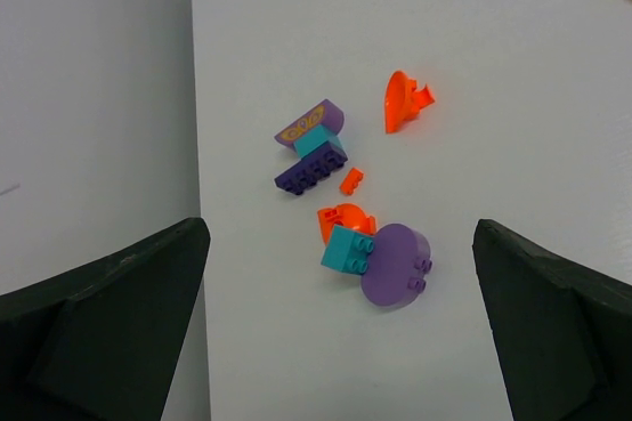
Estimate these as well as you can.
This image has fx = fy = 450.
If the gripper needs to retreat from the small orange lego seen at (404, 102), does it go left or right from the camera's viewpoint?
left
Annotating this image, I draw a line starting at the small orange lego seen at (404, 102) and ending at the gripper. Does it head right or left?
left
